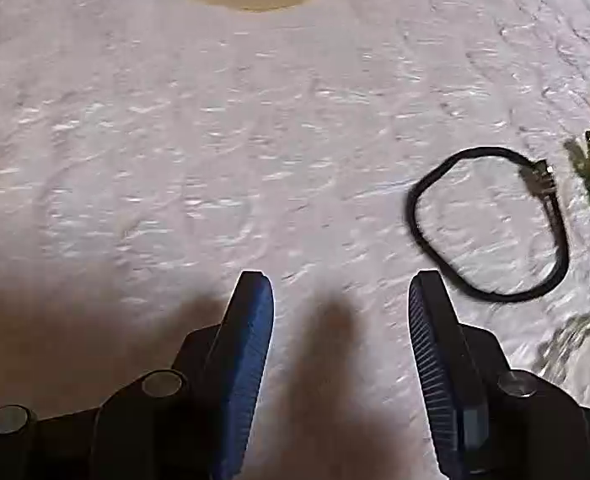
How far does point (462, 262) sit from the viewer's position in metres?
0.170

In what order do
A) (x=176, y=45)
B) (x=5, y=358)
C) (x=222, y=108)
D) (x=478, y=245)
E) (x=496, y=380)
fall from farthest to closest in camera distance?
(x=176, y=45), (x=222, y=108), (x=478, y=245), (x=5, y=358), (x=496, y=380)

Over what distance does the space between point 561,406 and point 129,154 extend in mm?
169

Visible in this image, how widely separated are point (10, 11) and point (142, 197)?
16.3cm

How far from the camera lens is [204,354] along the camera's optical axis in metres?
0.096

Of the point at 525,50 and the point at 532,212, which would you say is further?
the point at 525,50

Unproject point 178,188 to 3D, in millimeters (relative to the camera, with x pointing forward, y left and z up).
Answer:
(183, 42, 18)

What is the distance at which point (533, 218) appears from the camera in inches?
7.09

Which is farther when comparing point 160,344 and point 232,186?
point 232,186

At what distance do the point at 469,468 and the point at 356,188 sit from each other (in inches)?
4.98

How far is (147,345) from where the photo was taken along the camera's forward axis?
15.2 cm

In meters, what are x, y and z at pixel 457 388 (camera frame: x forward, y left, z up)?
(0.082, -0.026, -0.026)

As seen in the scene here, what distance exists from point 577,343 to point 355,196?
9.4 centimetres

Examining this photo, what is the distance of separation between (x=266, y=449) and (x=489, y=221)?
0.110 m

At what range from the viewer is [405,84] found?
0.709 ft

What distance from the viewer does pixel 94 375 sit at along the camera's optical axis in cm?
14.6

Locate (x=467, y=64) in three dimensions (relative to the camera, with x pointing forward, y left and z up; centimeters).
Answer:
(22.6, -8.2, 8.2)

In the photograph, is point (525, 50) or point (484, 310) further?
point (525, 50)

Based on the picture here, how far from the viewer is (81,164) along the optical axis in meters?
0.187

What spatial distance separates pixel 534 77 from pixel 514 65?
0.012 meters

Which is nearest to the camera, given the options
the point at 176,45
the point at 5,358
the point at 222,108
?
the point at 5,358

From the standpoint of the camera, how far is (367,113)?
20.6 centimetres

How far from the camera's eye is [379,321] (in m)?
0.159
